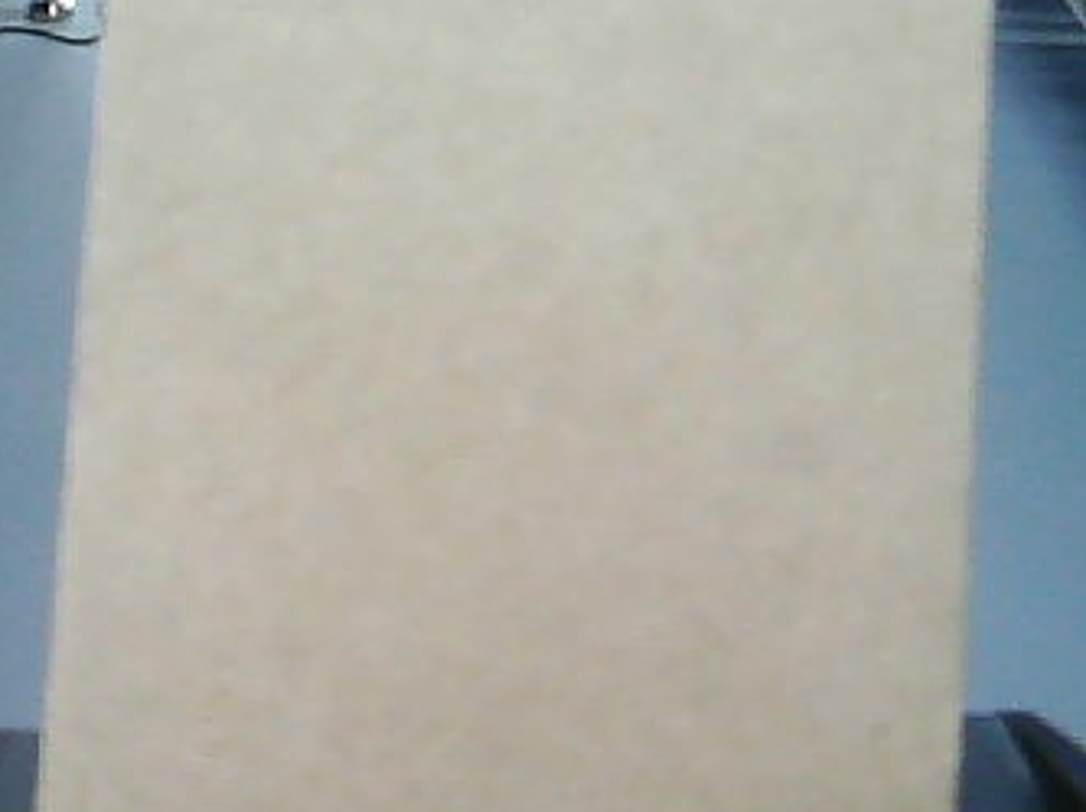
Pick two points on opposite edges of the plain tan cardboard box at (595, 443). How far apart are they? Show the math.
True size ~ 4.5 cm
Edges: (71, 420), (971, 460)
Size in pixels = sqrt((971 - 71)**2 + (460 - 420)**2) = 901 px
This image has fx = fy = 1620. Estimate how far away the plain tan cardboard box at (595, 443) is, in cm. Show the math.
Depth = focal length * true size / size in pixels = 1620 * 4.5 / 901 = 8.1 cm
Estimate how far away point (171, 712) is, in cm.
8.0
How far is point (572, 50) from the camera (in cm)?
8.3
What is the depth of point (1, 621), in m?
1.602
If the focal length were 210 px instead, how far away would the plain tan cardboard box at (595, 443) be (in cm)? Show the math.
Depth = focal length * true size / size in pixels = 210 * 4.5 / 901 = 1.0 cm
